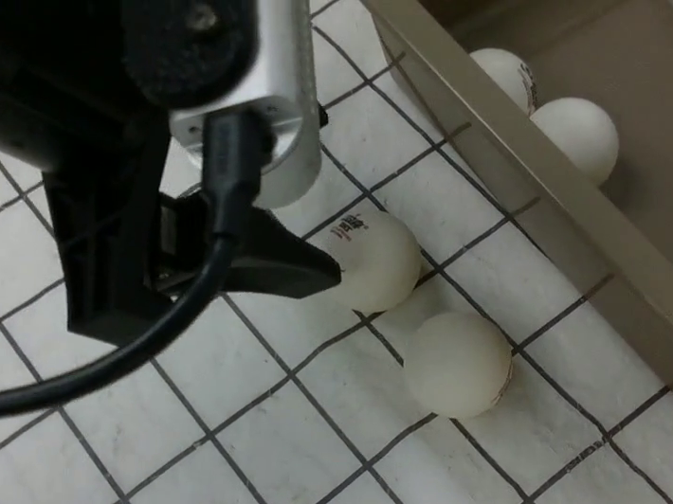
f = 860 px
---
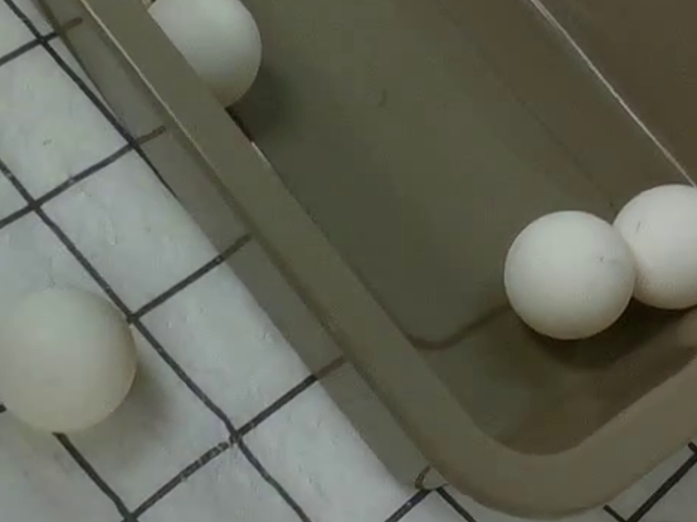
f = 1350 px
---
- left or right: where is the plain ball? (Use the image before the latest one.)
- Right
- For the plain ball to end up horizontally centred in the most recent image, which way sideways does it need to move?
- Left
